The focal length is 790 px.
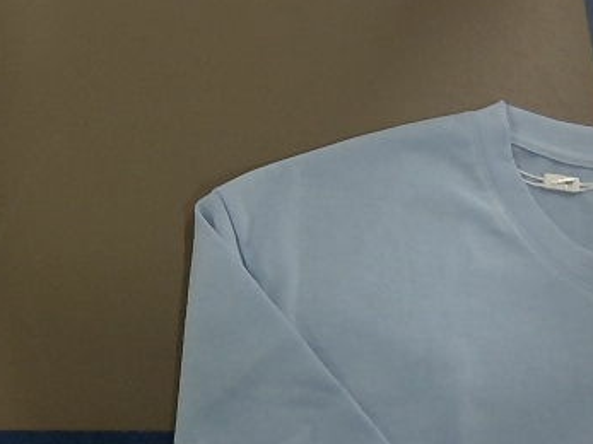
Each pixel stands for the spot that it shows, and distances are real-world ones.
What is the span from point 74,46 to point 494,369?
277 mm

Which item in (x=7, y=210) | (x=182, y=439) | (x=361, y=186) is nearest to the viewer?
(x=182, y=439)

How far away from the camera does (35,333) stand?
37.5 centimetres

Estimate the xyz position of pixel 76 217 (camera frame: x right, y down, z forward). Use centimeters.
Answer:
(-11.2, -0.2, 39.7)

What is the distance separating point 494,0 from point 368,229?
0.535 ft

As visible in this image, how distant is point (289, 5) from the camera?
0.46m

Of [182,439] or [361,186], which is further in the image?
[361,186]

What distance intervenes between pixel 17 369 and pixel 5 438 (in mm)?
32

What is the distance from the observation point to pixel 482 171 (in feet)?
1.42

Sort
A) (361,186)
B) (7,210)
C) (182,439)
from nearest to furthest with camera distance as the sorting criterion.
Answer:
(182,439)
(7,210)
(361,186)

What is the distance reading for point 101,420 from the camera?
36.5 centimetres

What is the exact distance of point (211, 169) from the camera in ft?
1.36

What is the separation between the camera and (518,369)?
15.59 inches

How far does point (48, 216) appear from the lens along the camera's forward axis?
0.40 meters

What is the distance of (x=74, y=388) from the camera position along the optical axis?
36.8 cm

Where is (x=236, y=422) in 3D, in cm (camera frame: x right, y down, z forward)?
(-2.8, 9.4, 37.0)

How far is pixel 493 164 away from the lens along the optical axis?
0.43m

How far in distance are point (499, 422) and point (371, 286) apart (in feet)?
0.29

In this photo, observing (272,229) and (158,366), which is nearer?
(158,366)

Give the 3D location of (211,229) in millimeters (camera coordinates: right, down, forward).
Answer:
(-43, 4, 401)

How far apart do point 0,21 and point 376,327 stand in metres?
0.26
